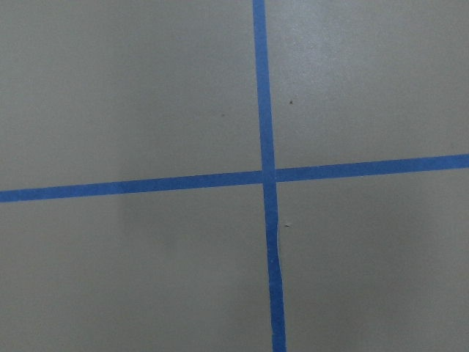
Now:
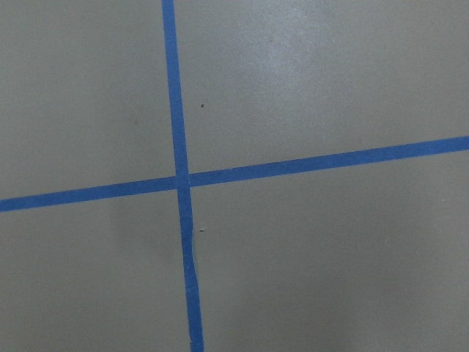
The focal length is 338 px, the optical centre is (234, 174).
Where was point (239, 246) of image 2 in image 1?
[325, 244]
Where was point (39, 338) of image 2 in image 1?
[119, 322]
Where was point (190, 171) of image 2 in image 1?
[276, 167]
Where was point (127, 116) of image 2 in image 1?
[214, 109]
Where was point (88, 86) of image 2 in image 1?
[175, 77]
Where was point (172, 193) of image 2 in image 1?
[258, 187]
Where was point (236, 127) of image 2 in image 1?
[324, 125]
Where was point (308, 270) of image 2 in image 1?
[394, 271]
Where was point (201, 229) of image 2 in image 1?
[286, 225]
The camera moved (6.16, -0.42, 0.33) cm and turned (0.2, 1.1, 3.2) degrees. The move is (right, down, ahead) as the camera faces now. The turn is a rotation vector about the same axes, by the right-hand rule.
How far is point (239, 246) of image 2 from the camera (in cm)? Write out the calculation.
Same point in image 1: (325, 244)
Lens distortion: small
Corrected for the turn = (325, 244) rotated by (-0.2, -1.1, -3.2) degrees = (322, 240)
Shift in x = 322 - 239 = 83 px
Pixels from centre = 322 - 234 = 88 px
Depth = (focal length × move right - pixels from centre × move ahead) / shift = (338 × 6.16 - 88 × 0.33) / 83 = (2082.08 - 29.04) / 83 = 2053.04 / 83 = 24.7 cm
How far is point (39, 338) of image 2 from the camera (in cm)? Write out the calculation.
Same point in image 1: (119, 322)
Lens distortion: small
Corrected for the turn = (119, 322) rotated by (-0.2, -1.1, -3.2) degrees = (120, 331)
Shift in x = 120 - 39 = 81 px
Pixels from centre = 120 - 234 = -114 px
Depth = (focal length × move right - pixels from centre × move ahead) / shift = (338 × 6.16 - (-114) × 0.33) / 81 = (2082.08 - (-37.62)) / 81 = 2119.7 / 81 = 26.2 cm
